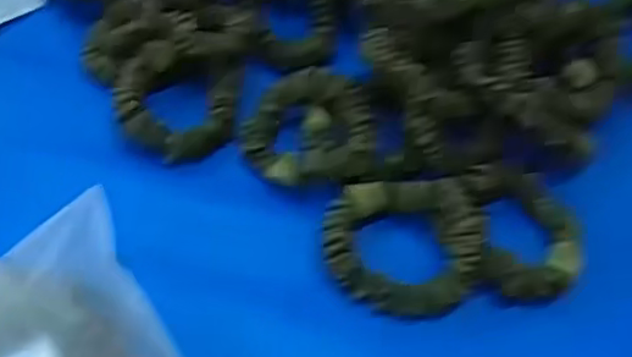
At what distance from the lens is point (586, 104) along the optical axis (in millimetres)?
371

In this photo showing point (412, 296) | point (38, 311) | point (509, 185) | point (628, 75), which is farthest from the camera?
point (628, 75)

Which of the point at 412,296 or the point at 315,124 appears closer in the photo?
the point at 412,296

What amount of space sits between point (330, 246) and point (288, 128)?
73mm

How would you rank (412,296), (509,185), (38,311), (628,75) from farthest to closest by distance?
(628,75) > (509,185) > (412,296) > (38,311)

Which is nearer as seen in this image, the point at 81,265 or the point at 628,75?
the point at 81,265

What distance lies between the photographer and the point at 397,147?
36.5cm

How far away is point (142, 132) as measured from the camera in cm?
35.8

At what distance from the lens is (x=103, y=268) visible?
299 mm

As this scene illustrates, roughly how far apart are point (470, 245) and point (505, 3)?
0.12 m

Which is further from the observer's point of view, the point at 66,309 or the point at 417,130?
the point at 417,130

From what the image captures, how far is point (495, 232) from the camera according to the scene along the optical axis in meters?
0.35

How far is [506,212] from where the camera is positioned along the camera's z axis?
0.36 m

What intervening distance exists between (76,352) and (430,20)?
8.94 inches

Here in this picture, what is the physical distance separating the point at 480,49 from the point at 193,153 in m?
0.15

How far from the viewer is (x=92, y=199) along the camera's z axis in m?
0.32

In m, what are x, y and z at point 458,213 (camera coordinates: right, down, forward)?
(0.062, 0.015, 0.330)

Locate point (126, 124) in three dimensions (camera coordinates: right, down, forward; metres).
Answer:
(-0.092, -0.026, 0.358)

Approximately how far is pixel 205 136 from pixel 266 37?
75 mm

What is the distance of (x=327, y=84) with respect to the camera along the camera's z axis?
36.3cm

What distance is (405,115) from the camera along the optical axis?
0.36m

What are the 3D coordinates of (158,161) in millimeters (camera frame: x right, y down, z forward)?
(-77, -8, 360)
